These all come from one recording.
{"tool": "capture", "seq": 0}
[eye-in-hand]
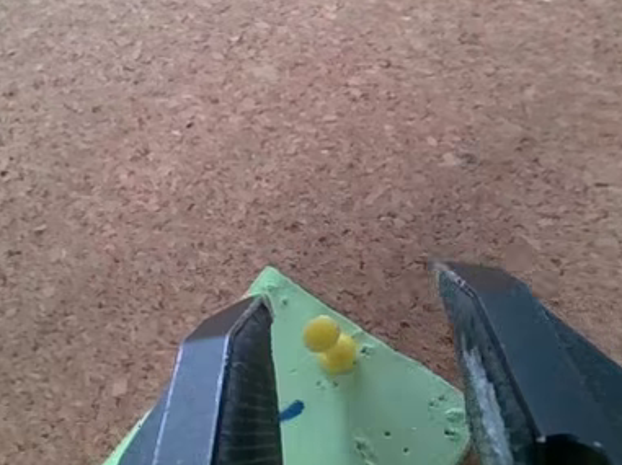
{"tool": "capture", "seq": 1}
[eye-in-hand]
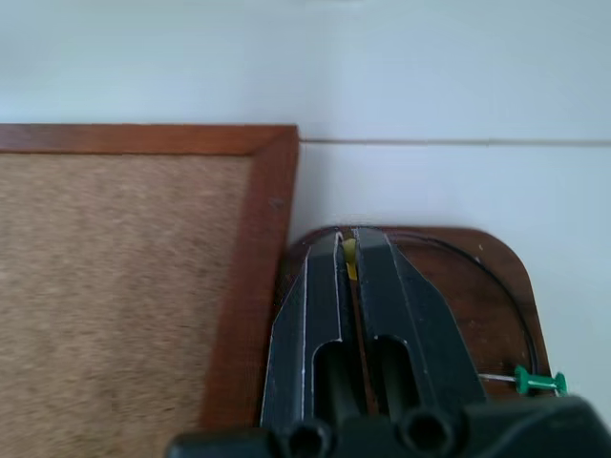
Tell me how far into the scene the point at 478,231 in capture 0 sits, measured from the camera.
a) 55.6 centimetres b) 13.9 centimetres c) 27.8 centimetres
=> b
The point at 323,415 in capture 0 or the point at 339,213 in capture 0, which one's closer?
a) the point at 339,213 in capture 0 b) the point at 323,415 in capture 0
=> b
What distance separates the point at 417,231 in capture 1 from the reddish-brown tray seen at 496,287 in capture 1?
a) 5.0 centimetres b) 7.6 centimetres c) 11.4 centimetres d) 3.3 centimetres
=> d
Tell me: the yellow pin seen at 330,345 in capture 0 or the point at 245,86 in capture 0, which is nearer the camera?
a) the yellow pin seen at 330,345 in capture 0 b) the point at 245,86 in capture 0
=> a
